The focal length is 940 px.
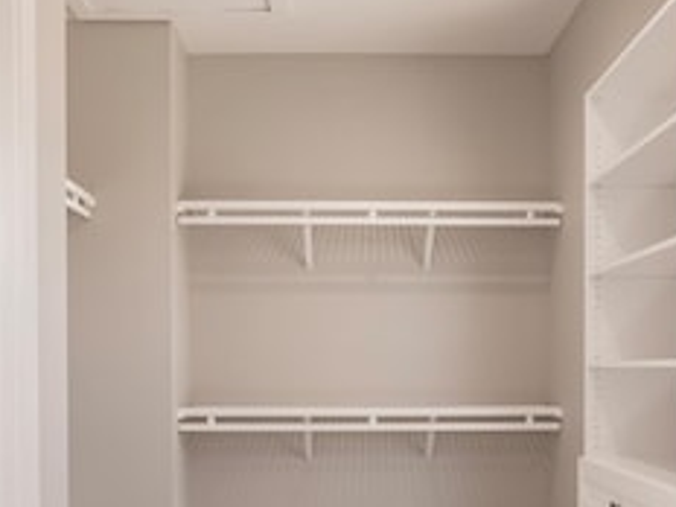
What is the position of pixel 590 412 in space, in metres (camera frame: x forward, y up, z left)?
(2.78, -0.48, -0.76)

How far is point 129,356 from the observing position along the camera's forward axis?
4.34m

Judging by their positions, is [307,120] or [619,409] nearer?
[619,409]

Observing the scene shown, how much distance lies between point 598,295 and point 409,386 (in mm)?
2071

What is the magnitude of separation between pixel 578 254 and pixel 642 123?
1.29 m

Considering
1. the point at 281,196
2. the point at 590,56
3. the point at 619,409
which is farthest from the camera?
the point at 281,196

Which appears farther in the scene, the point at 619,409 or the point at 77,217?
the point at 77,217

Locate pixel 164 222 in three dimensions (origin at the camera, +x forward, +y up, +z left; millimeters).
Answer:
(4415, 122, 794)

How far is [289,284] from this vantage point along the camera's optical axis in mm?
4765

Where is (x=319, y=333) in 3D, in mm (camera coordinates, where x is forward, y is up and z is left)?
(4742, -418, 93)

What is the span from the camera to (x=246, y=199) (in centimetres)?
477

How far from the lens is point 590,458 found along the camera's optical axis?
2.66 metres

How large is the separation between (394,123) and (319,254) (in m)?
0.76

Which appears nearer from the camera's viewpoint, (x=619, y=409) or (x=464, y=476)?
(x=619, y=409)

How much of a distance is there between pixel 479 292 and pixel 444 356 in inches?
14.5

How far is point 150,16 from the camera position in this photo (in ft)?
14.5

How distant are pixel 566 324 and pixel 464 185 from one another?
950mm

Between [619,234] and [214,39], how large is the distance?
258 centimetres

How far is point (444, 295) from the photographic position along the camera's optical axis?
4.75 m

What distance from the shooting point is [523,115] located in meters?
4.86

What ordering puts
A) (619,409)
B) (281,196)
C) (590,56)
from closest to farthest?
(619,409)
(590,56)
(281,196)

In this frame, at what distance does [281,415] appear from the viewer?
14.6 feet

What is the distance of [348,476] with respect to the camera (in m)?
4.66
